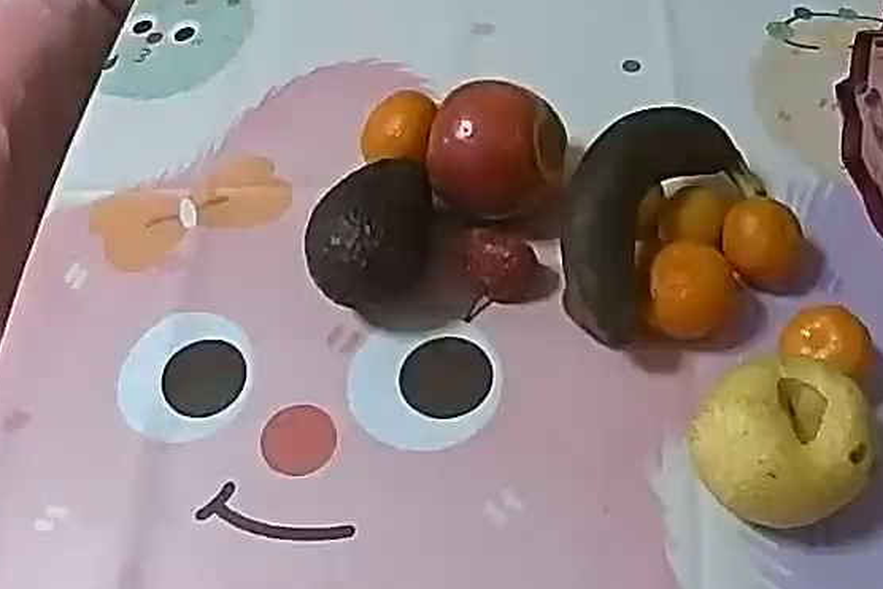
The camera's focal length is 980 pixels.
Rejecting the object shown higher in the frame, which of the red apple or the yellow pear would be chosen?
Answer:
the yellow pear
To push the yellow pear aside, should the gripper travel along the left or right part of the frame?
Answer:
right
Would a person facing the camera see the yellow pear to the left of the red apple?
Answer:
yes
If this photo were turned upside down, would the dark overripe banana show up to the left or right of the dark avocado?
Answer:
left
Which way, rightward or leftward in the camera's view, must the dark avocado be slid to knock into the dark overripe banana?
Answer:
rightward
